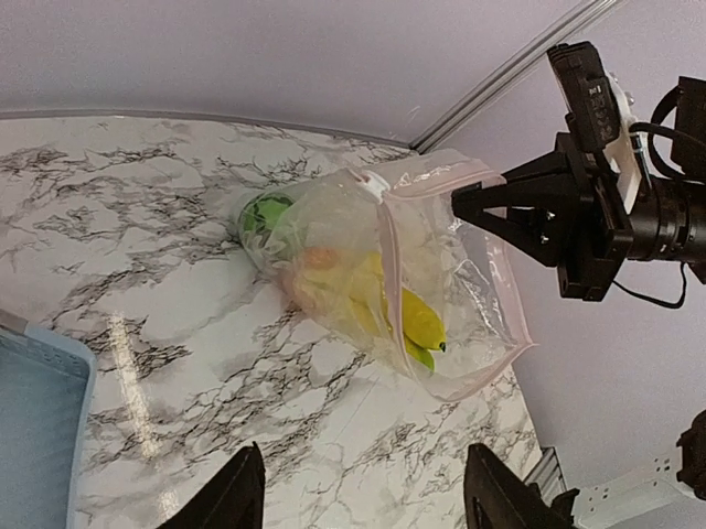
**Question:** From where this photo was taken, how far away is pixel <619, 189>?
[A] 6.9 inches
[B] 12.6 inches
[C] 3.8 inches
**Answer:** [A]

**Question:** Pixel <619, 189> to pixel <535, 331>, how far?
[A] 48.4 inches
[B] 22.6 inches
[C] 4.9 inches
[D] 10.5 inches
**Answer:** [B]

**Question:** Is pixel <621, 461> farther from the camera than pixel <79, 490>, or is it the other way around?
[A] pixel <79, 490>
[B] pixel <621, 461>
**Answer:** [B]

**Question:** please estimate depth for pixel <553, 257>
[A] 8.7 inches
[B] 12.3 inches
**Answer:** [A]

**Question:** From this vantage point, how far off is pixel <78, 413>?
[A] 18.9 inches
[B] 9.8 inches
**Answer:** [B]

**Question:** Compared with pixel <535, 331>, is pixel <333, 352> closer to the camera?
[A] No
[B] Yes
**Answer:** [B]

